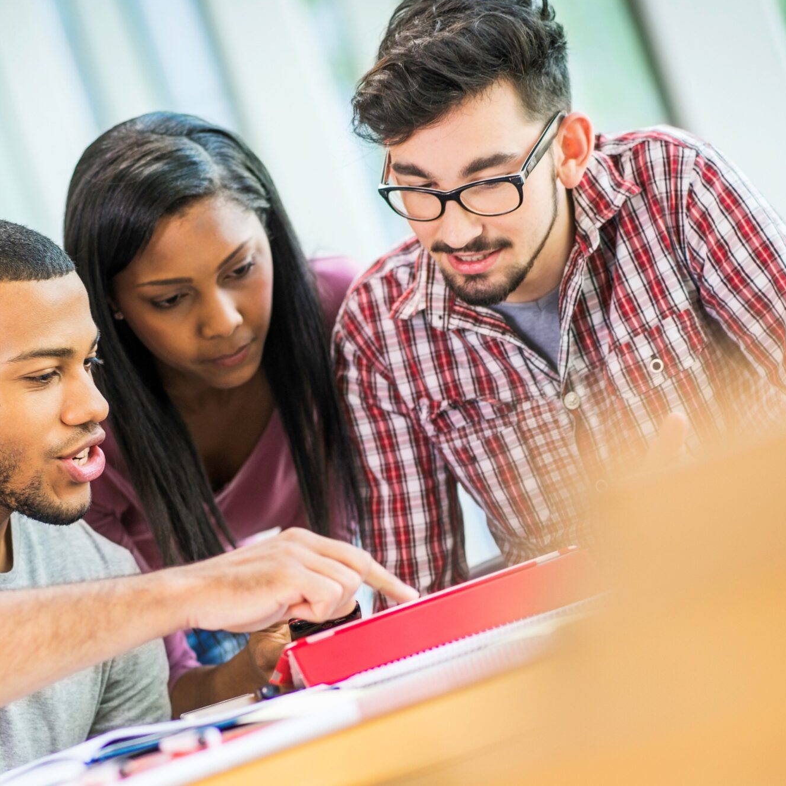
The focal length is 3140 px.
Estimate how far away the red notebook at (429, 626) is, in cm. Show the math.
Edge pixels: (271, 677), (585, 572)
Real size ≈ 24.1 cm
Apparent size = sqrt((585 - 271)^2 + (677 - 572)^2) = 331 px
Depth = focal length * real size / apparent size = 3140 * 24.1 / 331 = 228.6 cm
